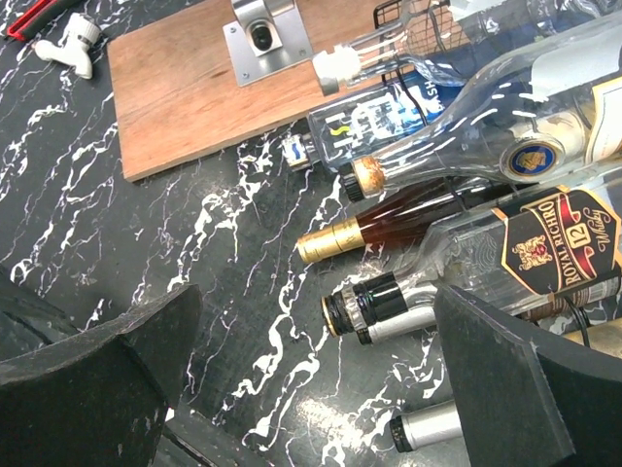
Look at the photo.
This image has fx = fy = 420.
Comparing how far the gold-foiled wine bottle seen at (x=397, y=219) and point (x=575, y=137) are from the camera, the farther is the gold-foiled wine bottle seen at (x=397, y=219).
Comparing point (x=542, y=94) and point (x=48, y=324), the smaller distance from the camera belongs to point (x=542, y=94).
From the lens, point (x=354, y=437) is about 39.8 centimeters away.
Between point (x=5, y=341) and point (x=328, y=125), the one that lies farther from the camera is point (x=5, y=341).
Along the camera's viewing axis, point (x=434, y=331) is 40.6 centimeters out.
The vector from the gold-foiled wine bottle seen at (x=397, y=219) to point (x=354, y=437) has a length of 21.1 centimeters.
